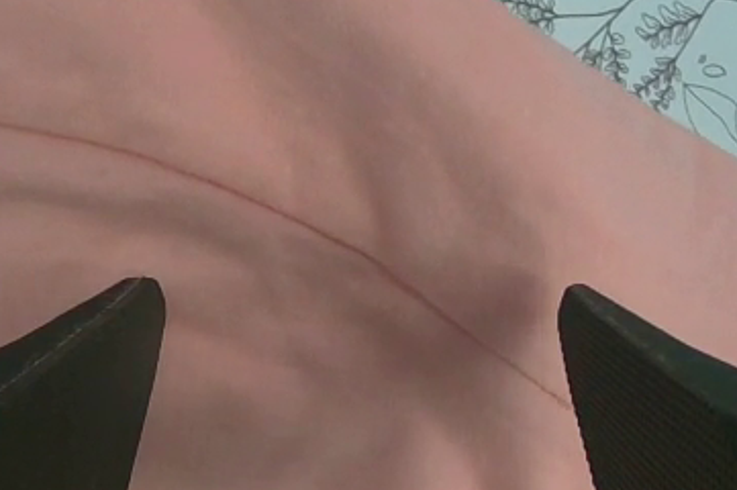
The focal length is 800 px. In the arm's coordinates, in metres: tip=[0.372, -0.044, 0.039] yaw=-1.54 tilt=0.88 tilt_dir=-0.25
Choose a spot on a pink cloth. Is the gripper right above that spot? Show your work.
Pink cloth: pixel (62, 39)
Going straight down, the gripper lands at: (325, 287)
Error right in the image ≈ -0.051 m
Error up in the image ≈ 0.049 m
Image right, in the arm's axes = (cos(yaw), sin(yaw)) = (cos(-1.54), sin(-1.54)) = (0.031, -1.000)
Image up, in the arm's axes = (-sin(yaw), cos(yaw)) = (1.000, 0.031)
Move = error right × image right + error up × image up = -0.051 × (0.031, -1.000) + 0.049 × (1.000, 0.031) = (0.047, 0.053) m
Target = tip + move = (0.372, -0.044) + (0.047, 0.053) = (0.419, 0.009) m
Distance to move = √(0.047² + 0.053²) = 0.071 m
Lined up (within 0.02 m)? 0.071 ≥ 0.02, so no
